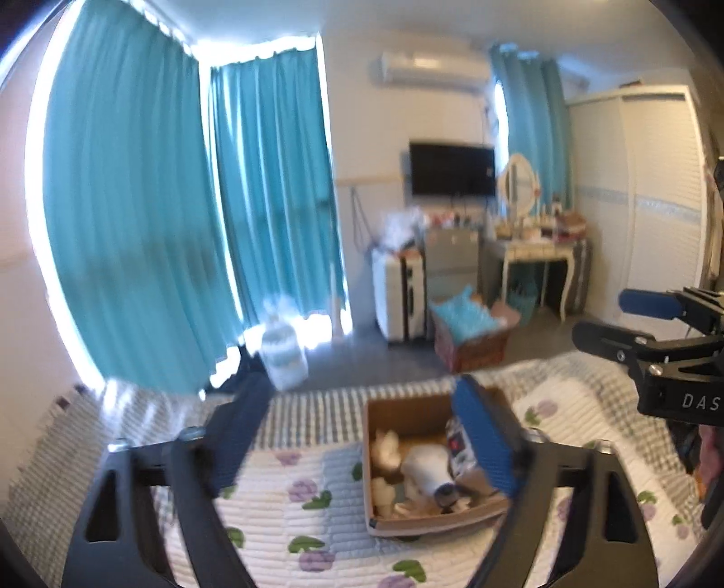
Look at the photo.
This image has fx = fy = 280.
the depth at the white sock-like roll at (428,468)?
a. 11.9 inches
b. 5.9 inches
a. 11.9 inches

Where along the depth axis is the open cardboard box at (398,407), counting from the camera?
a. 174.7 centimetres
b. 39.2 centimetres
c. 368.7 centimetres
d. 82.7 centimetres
b. 39.2 centimetres

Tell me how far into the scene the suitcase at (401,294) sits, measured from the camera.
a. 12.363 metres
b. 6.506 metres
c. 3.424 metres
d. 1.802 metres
d. 1.802 metres

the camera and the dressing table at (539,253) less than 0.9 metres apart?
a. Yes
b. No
b. No

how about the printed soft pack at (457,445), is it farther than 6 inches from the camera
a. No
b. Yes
b. Yes

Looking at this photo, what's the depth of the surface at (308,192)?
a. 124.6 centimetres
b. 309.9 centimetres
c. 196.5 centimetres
c. 196.5 centimetres

